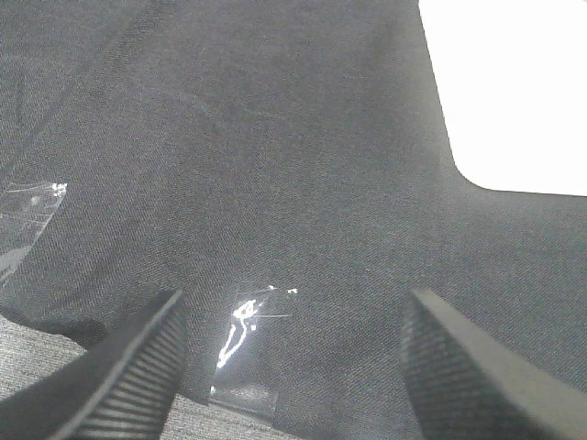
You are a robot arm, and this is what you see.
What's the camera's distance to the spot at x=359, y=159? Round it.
17 in

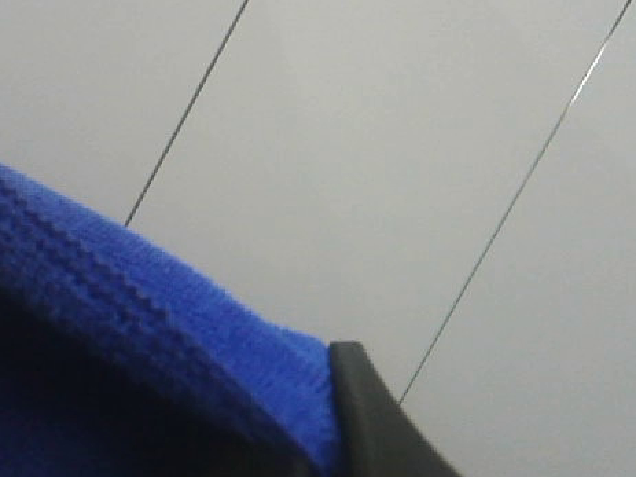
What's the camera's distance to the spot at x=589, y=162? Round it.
23 in

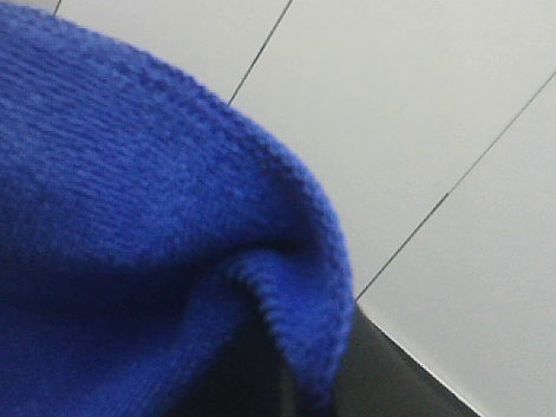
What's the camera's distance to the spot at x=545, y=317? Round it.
29 in

